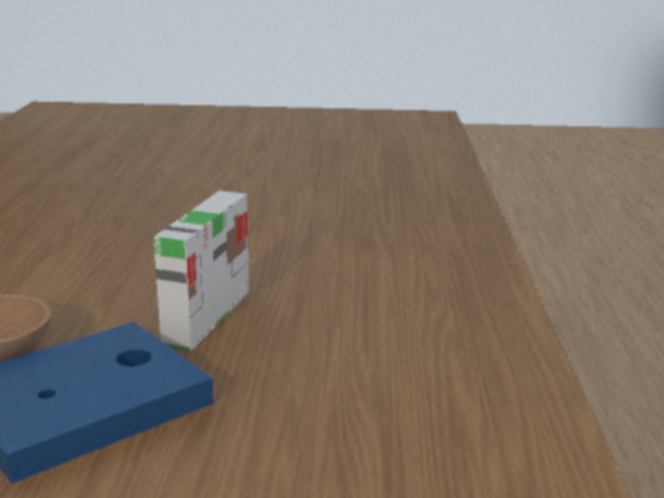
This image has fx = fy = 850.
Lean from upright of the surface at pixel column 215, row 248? 0°
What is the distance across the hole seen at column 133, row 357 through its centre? 2.5 centimeters
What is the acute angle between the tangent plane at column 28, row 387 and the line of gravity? 89°
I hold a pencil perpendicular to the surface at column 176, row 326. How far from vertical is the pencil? 90°
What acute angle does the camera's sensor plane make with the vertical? 22°
